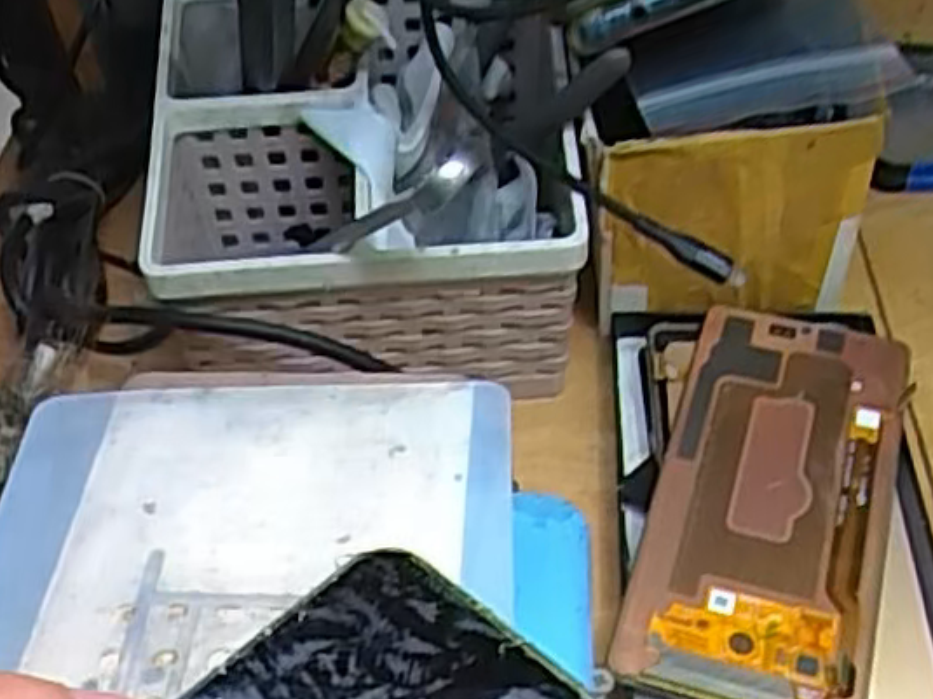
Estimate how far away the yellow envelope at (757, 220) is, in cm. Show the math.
Opposite edges: (592, 233), (865, 204)
Real span ≈ 9.7 cm
Span in the image = sqrt((865 - 592)^2 + (233 - 204)^2) = 275 px
Focal length ≈ 1150 px
Distance = focal length * real span / span in the image = 1150 * 9.7 / 275 = 40.6 cm
